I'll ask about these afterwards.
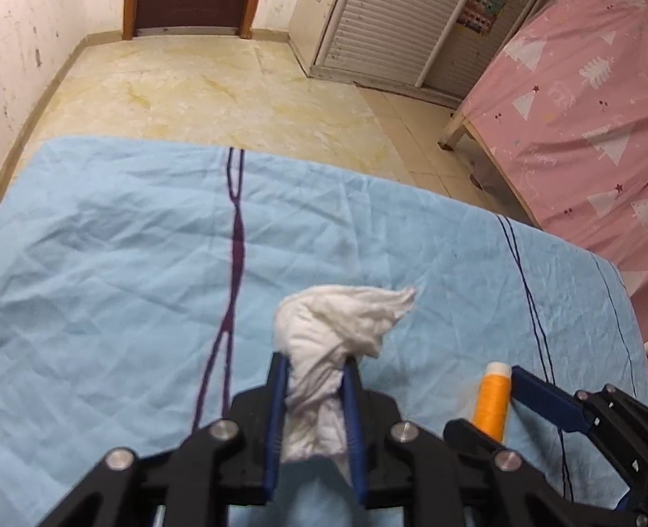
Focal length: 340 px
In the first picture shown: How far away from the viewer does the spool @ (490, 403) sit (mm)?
143mm.
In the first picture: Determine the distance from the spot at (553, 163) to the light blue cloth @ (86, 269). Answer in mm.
1627mm.
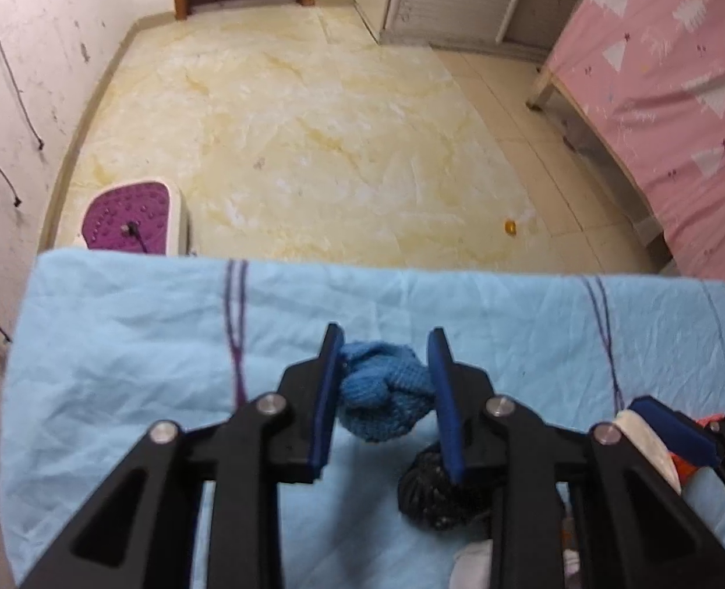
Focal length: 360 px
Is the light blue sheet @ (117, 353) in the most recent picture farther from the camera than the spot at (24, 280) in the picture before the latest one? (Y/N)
Y.
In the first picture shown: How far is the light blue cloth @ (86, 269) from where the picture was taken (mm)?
126mm.
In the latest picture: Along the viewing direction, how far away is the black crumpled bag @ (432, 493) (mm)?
111mm.
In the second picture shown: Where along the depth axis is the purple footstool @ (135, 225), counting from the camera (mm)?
872mm.
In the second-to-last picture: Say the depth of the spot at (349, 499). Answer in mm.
112mm.
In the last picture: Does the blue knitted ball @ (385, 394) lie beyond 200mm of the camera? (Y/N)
N.
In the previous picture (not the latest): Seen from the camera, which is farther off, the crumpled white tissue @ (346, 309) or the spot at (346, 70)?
The spot at (346, 70).
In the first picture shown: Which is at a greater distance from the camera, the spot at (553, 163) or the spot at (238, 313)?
The spot at (553, 163).
